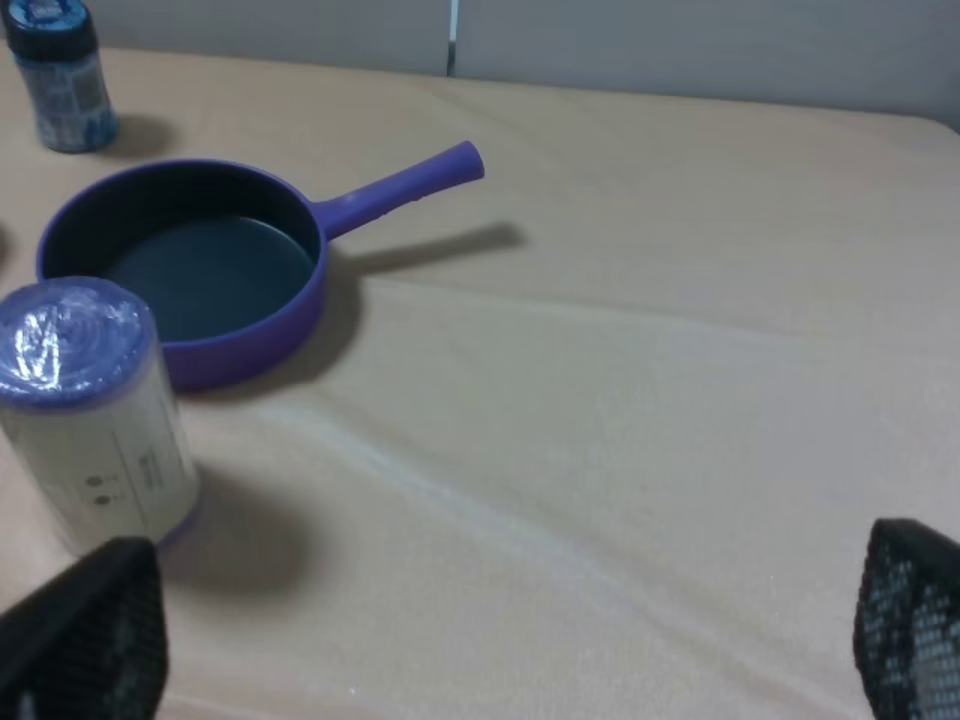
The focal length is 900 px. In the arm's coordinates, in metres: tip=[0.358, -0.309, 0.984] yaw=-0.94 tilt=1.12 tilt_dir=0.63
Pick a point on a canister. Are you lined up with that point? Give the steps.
Canister: pixel (93, 413)
Where the gripper would land if it went straight down: below the image
Gap right in the image: about -0.136 m
Gap up in the image: about 0.141 m
Image right, in the arm's axes = (cos(yaw), sin(yaw)) = (cos(-0.94), sin(-0.94)) = (0.590, -0.808)
Image up, in the arm's axes = (-sin(yaw), cos(yaw)) = (0.808, 0.590)
Move = gap right * image right + gap up * image up = -0.136 * (0.590, -0.808) + 0.141 * (0.808, 0.590) = (0.034, 0.193) m
Goal = tip + move = (0.358, -0.309) + (0.034, 0.193) = (0.392, -0.116) m
Distance to move = sqrt(0.034^2 + 0.193^2) = 0.196 m
Lined up (within 0.02 m)? 0.196 >= 0.02, so no
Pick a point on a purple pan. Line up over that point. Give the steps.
Purple pan: pixel (180, 278)
Where the gripper would land if it went straight down: below the image
Gap right in the image: about -0.165 m
Gap up in the image: about 0.312 m
Image right, in the arm's axes = (cos(yaw), sin(yaw)) = (cos(-0.94), sin(-0.94)) = (0.590, -0.808)
Image up, in the arm's axes = (-sin(yaw), cos(yaw)) = (0.808, 0.590)
Move = gap right * image right + gap up * image up = -0.165 * (0.590, -0.808) + 0.312 * (0.808, 0.590) = (0.155, 0.317) m
Goal = tip + move = (0.358, -0.309) + (0.155, 0.317) = (0.513, 0.008) m
Distance to move = sqrt(0.155^2 + 0.317^2) = 0.353 m
Already lined up (within 0.02 m)? 0.353 >= 0.02, so no
